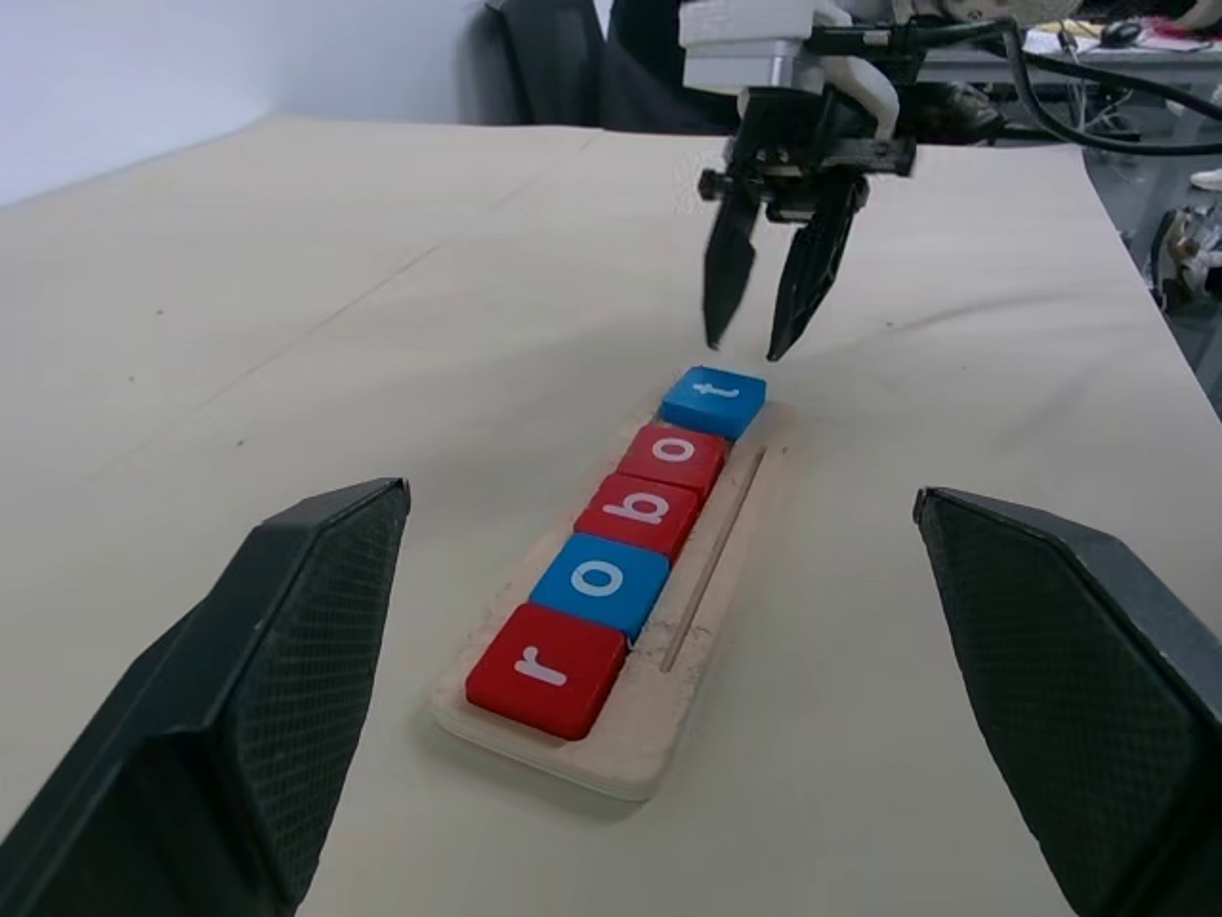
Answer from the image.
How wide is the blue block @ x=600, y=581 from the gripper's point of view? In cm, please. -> 3.0 cm
